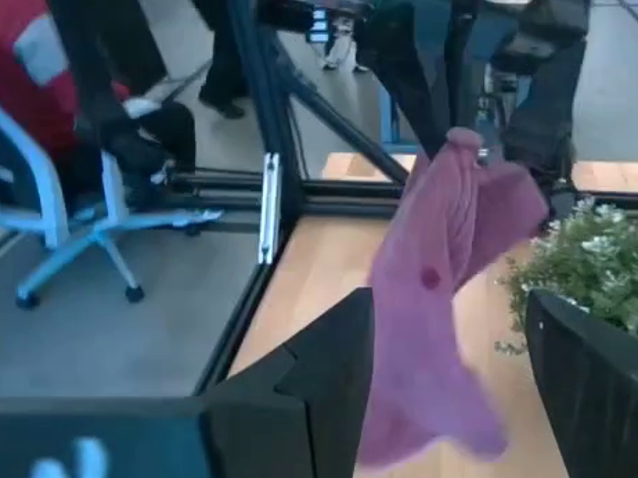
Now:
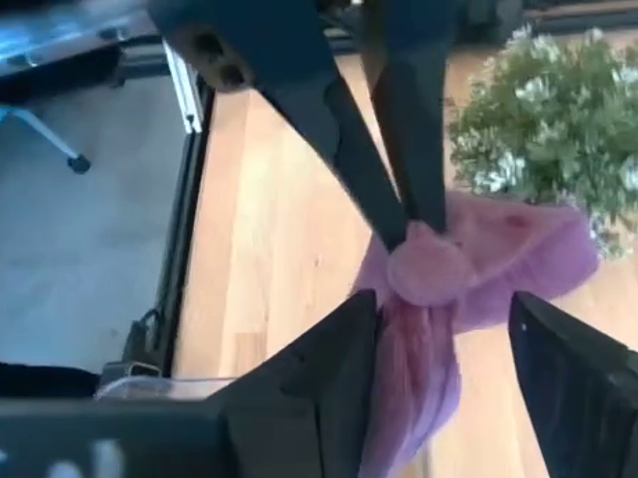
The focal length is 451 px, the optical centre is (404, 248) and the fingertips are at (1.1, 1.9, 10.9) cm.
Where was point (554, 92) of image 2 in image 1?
[617, 249]
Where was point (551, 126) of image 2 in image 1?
[616, 275]
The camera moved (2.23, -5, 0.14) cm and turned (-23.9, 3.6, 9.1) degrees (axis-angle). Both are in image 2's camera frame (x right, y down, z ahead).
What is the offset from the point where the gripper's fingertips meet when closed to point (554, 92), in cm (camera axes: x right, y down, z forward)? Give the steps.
Same point in image 1: (617, 249)
Lens distortion: small
Corrected for the turn = (617, 249) rotated by (23.9, -3.6, -9.1) degrees = (585, 17)
Parallax in y = 17 − 92 = -75 px
Pixels from centre = 17 − 248 = -231 px
Depth = (focal length × move down − pixels from centre × move ahead) / parallax = (451 × (-5) − (-231) × 0.14) / (-75) = (-2255 − (-32.34)) / (-75) = -2222.66 / (-75) = 29.6 cm
Right of the camera = (x − centre x) × depth / focal length = (554 − 404) × 29.6 / 451 = 9.8 cm
Down from the camera = (y − centre y) × depth / focal length = (92 − 248) × 29.6 / 451 = -10.2 cm
Offset = (right, down, depth) − fingertips = (9.8, -10.2, 29.6) − (1.1, 1.9, 10.9) = (8.7, -12.1, 18.7) cm
Would closing now pinch that exact spot? no
